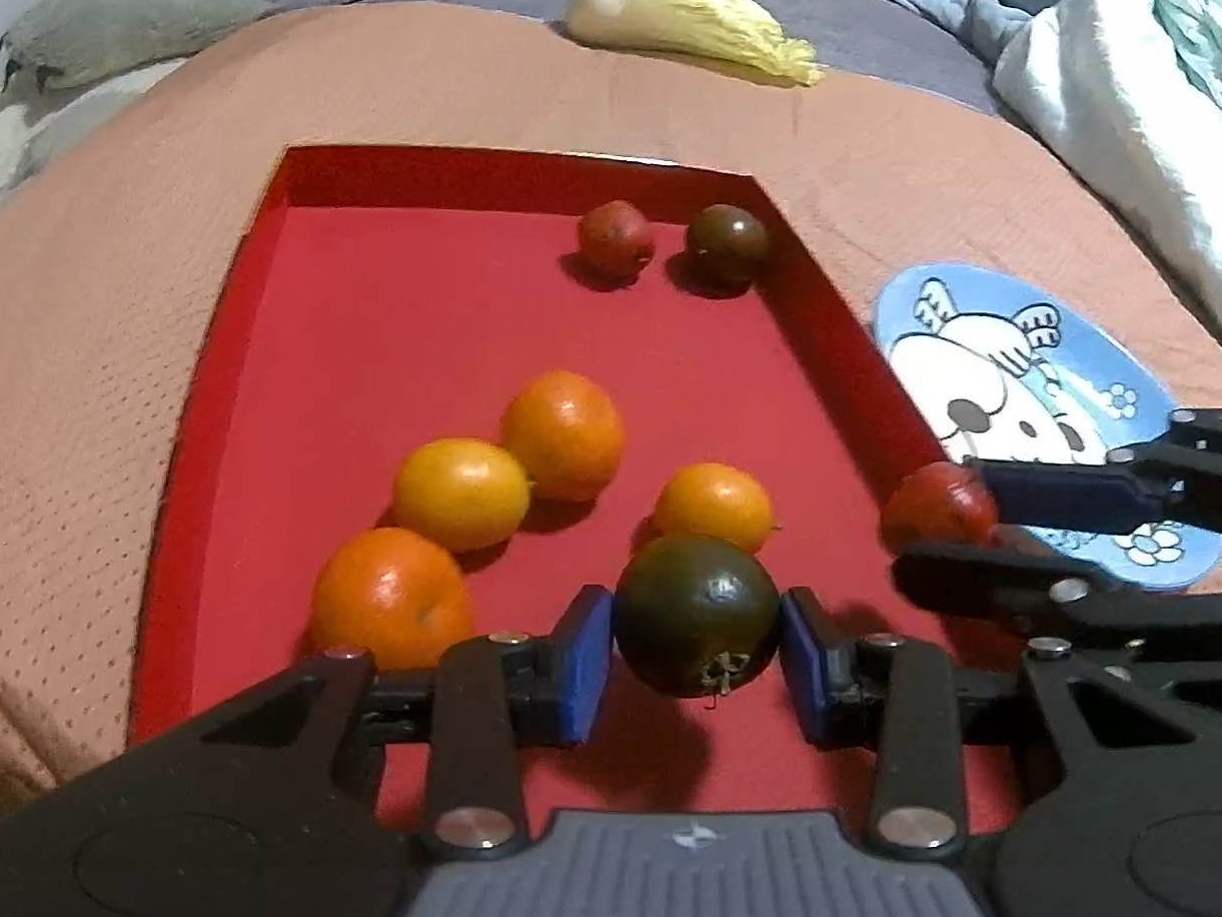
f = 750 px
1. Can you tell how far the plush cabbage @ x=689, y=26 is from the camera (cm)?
54.2
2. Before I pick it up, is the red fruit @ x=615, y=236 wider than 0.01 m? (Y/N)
Y
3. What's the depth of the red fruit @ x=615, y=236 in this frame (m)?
0.311
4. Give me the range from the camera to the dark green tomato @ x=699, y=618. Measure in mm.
137
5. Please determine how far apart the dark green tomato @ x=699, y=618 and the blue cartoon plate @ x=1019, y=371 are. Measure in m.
0.295
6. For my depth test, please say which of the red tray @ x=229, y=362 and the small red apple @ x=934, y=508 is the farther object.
red tray
